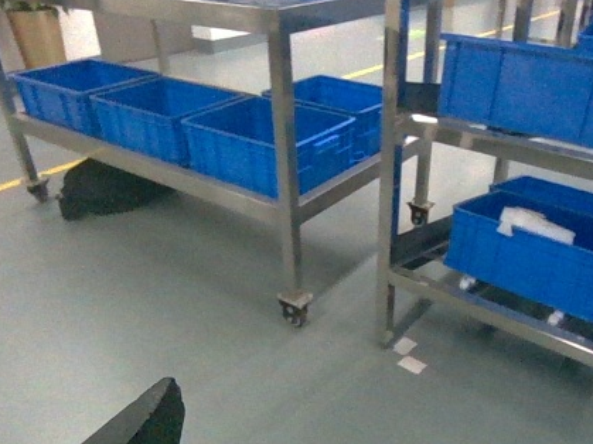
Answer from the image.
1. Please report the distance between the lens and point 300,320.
It's roughly 1672 millimetres from the lens.
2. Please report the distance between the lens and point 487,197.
It's roughly 1545 millimetres from the lens.
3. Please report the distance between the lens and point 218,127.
It's roughly 1903 millimetres from the lens.
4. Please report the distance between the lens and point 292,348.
It's roughly 1604 millimetres from the lens.
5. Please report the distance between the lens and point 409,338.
It's roughly 1601 millimetres from the lens.
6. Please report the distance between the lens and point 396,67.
It's roughly 1226 millimetres from the lens.
